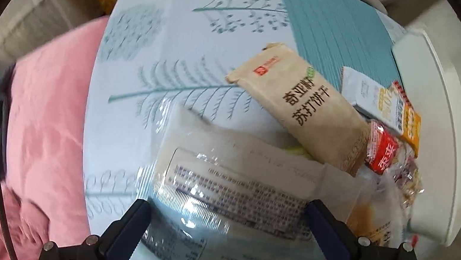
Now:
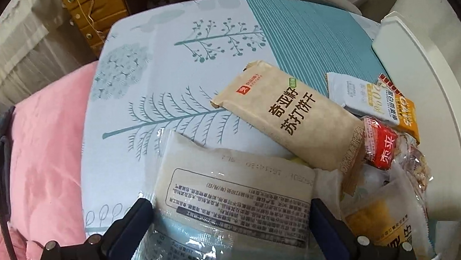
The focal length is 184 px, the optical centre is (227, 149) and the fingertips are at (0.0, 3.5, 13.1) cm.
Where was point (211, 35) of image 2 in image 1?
[232, 5]
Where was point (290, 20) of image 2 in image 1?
[315, 5]
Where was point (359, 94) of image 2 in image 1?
[371, 96]
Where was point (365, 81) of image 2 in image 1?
[379, 85]
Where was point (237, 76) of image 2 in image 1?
[256, 55]
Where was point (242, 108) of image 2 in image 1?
[257, 89]
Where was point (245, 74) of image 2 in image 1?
[264, 54]
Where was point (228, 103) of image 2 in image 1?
[243, 81]
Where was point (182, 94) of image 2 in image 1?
[197, 64]
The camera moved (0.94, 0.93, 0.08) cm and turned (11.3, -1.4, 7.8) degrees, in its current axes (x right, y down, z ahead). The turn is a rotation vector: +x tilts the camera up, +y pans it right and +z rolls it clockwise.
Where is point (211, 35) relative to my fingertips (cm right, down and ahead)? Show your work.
In image 1: (232, 5)
Lens distortion: too large to triangulate
Estimated depth ≈ 17.8 cm
Right of the camera ≈ -1.8 cm
Down from the camera ≈ -12.9 cm
From the fingertips = (right, down, depth) - fingertips = (-1.8, -12.9, 17.8) - (0.0, 3.5, 13.1) = (-1.8, -16.4, 4.7) cm
Between the fingers? no
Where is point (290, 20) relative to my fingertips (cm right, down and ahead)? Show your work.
In image 1: (315, 5)
Lens distortion: too large to triangulate
Estimated depth ≈ 19.7 cm
Right of the camera ≈ 8.7 cm
Down from the camera ≈ -17.8 cm
From the fingertips = (right, down, depth) - fingertips = (8.7, -17.8, 19.7) - (0.0, 3.5, 13.1) = (8.7, -21.3, 6.6) cm
Between the fingers? no
